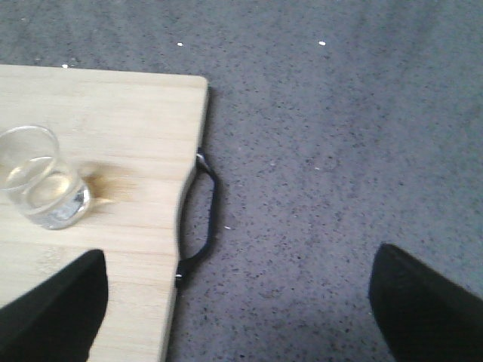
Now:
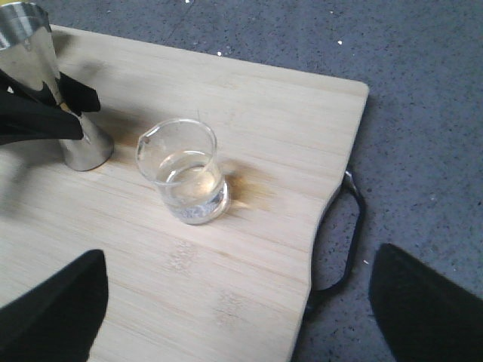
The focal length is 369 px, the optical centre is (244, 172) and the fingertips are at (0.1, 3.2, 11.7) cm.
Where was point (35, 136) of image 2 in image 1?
out of view
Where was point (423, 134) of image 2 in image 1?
[259, 113]
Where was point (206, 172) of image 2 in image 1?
[61, 176]
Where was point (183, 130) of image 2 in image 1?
[22, 138]
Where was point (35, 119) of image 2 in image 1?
out of view
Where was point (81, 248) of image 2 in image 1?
out of view
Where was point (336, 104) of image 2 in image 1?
[181, 97]
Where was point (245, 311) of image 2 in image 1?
[120, 294]
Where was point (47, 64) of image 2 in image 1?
out of view
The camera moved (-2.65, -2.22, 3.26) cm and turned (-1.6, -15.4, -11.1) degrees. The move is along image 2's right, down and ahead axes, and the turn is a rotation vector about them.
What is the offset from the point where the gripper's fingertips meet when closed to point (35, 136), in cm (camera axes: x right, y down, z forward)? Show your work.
In image 1: out of view, so can't triangulate
Depth ≈ 25.4 cm
Right of the camera = (x − centre x) × depth ÷ focal length = (35 − 244) × 25.4 ÷ 369 = -14.4 cm
Down from the camera = (y − centre y) × depth ÷ focal length = (136 − 172) × 25.4 ÷ 369 = -2.5 cm
Offset = (right, down, depth) − fingertips = (-14.4, -2.5, 25.4) − (0.1, 3.2, 11.7) = (-14.5, -5.7, 13.7) cm
Would the fingertips close on that exact spot? no
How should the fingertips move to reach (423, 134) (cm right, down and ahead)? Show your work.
In image 1: (259, 113)
Lens distortion: small
Corrected for the turn = (259, 113) rotated by (1.6, 15.4, 11.1) degrees = (375, 113)
Disparity in x = 375 − 423 = -48 px
Pixels from centre = 375 − 244 = 131 px
Depth = (focal length × move right − pixels from centre × move ahead) ÷ disparity = (369 × (-2.65) − 131 × 3.26) ÷ (-48) = (-977.85 − 427.06) ÷ (-48) = -1404.91 ÷ (-48) = 29.3 cm
Right of the camera = (x − centre x) × depth ÷ focal length = (423 − 244) × 29.3 ÷ 369 = 14.2 cm
Down from the camera = (y − centre y) × depth ÷ focal length = (134 − 172) × 29.3 ÷ 369 = -3.0 cm
Offset = (right, down, depth) − fingertips = (14.2, -3.0, 29.3) − (0.1, 3.2, 11.7) = (14.1, -6.2, 17.6) cm
Would the fingertips close on that exact spot? no
